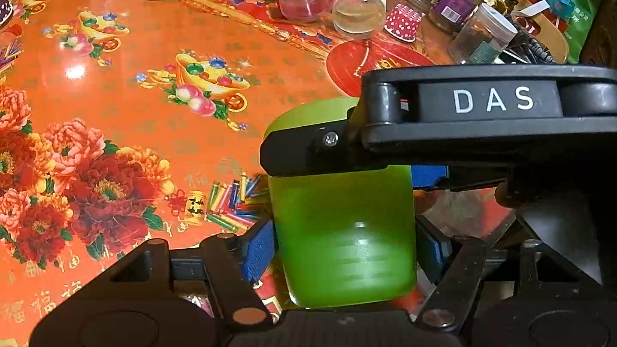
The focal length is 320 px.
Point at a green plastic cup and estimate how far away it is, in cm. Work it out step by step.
Pixel: (344, 228)
Edge pixels: (278, 243), (414, 232)
Size in the image = √((414 - 278)² + (243 - 232)²) = 136 px
Real size ≈ 5.6 cm
Distance from the camera = focal length · real size / size in the image = 320 · 5.6 / 136 = 13.2 cm
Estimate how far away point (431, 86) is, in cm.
7.0
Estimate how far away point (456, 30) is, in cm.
45.1
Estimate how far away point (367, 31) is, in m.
0.315
